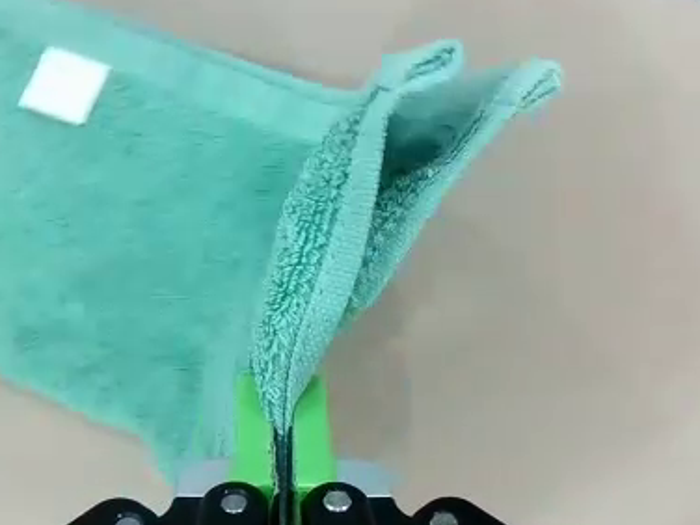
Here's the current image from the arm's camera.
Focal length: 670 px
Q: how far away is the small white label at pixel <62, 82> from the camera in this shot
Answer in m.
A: 0.281
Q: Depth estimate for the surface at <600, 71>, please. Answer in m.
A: 0.321
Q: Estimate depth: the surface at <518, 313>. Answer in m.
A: 0.322
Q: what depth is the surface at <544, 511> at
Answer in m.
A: 0.332
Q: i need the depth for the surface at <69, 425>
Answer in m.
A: 0.298
